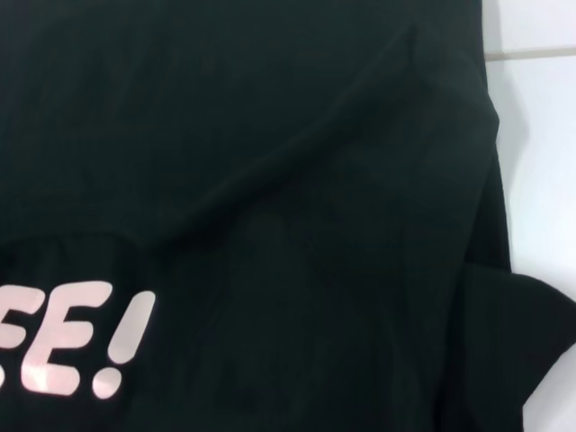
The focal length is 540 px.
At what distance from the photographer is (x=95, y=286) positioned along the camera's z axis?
0.264 metres

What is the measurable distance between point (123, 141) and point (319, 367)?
7.26 inches

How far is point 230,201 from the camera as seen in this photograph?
10.81 inches

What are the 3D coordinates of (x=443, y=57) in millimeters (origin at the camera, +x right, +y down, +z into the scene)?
(78, -83, 286)

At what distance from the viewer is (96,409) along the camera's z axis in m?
0.232

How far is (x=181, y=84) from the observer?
33.6 cm

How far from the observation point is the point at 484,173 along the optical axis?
246mm

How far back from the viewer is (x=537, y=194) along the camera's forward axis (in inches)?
9.32

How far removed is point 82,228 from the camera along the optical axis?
292 mm

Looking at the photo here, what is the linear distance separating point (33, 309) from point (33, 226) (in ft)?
0.183

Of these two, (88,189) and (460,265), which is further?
(88,189)

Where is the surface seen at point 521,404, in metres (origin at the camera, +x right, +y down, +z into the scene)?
(0.080, 0.066, 0.192)

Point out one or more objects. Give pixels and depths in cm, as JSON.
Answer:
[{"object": "black shirt", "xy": [271, 135], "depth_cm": 29.3}, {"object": "lettering", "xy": [71, 337], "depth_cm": 25.1}]

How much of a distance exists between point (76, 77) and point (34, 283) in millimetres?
157

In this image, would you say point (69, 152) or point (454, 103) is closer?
point (454, 103)

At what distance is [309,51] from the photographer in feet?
1.056

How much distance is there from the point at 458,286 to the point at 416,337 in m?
0.028

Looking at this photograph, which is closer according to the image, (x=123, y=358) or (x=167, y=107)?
(x=123, y=358)
